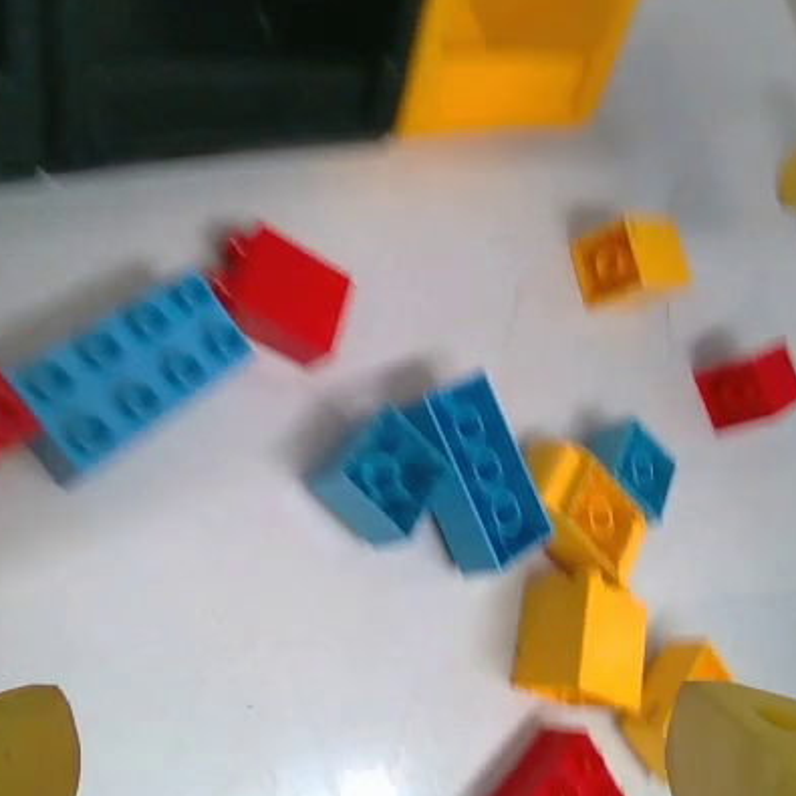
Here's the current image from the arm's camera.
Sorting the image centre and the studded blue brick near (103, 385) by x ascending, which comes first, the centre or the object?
the object
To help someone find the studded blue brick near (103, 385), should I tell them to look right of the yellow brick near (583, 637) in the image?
no
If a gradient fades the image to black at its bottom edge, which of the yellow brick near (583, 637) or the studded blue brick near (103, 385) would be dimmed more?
the yellow brick
